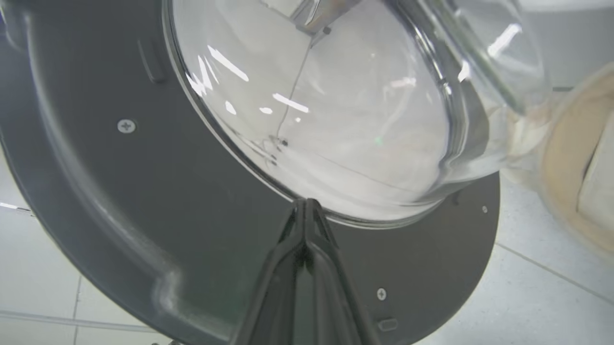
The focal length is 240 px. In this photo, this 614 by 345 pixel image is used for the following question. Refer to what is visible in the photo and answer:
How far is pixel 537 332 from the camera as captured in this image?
0.358m
